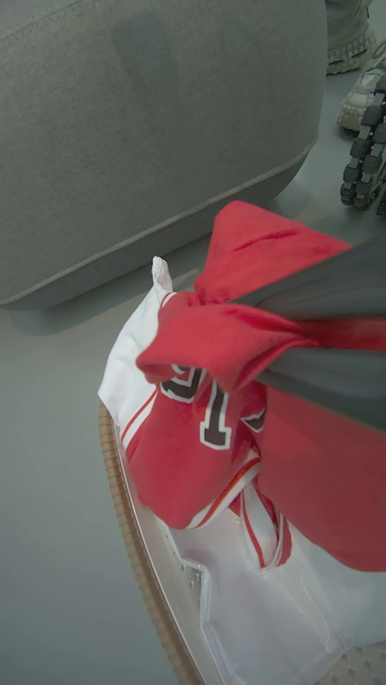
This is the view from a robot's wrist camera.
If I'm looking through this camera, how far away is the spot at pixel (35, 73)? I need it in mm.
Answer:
208 mm
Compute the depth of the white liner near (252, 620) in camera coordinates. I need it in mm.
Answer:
186 mm
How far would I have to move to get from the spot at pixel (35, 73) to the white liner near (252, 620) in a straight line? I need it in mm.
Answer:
476 mm
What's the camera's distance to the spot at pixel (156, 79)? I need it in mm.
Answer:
231 mm
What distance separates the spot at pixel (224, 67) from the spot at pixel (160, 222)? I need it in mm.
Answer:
167 mm
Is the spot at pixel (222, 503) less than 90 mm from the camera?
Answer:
no
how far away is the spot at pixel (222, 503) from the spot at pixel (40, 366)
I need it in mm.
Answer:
401 mm
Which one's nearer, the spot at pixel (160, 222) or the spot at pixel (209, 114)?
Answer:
the spot at pixel (209, 114)
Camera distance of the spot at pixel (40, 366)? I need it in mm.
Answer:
444 mm
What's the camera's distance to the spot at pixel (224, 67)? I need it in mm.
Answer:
238 mm
